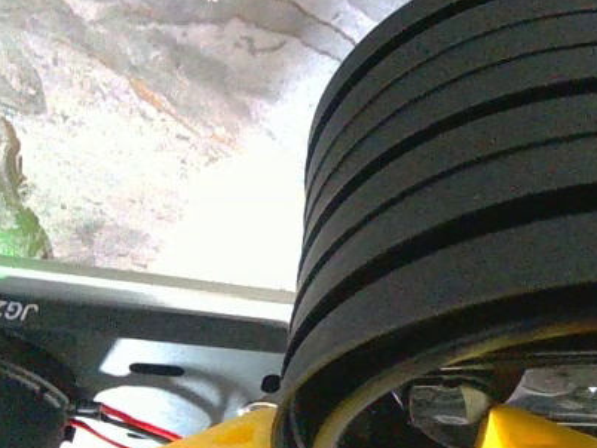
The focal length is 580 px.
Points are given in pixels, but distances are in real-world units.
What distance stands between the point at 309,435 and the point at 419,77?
50 millimetres

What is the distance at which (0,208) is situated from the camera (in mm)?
150

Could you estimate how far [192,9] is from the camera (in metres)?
0.115

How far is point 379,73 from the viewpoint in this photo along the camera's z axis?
0.298 ft

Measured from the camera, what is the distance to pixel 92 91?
12.8 centimetres

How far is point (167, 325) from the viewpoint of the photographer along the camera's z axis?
18.0 centimetres

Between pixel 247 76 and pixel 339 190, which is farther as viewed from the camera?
pixel 247 76

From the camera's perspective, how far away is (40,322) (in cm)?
17.3

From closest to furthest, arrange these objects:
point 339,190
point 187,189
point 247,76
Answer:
1. point 339,190
2. point 247,76
3. point 187,189

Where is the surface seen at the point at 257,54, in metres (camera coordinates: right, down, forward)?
(-0.008, -0.035, 0.121)

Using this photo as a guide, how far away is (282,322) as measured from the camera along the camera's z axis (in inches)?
7.17

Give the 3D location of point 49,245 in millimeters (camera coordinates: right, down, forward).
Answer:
(-63, 6, 159)

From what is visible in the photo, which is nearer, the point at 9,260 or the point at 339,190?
the point at 339,190

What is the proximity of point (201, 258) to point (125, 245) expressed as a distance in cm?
1.9

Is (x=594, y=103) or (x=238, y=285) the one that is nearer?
(x=594, y=103)

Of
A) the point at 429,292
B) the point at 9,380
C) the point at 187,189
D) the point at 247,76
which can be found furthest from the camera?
the point at 9,380

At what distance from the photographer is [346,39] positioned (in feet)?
0.386

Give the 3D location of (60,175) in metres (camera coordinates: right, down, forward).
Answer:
(-0.055, -0.011, 0.143)

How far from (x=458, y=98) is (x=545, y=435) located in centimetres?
4.6

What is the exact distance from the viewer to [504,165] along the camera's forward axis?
5.9cm

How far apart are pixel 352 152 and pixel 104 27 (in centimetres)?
6.4

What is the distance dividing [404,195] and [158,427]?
0.563 ft
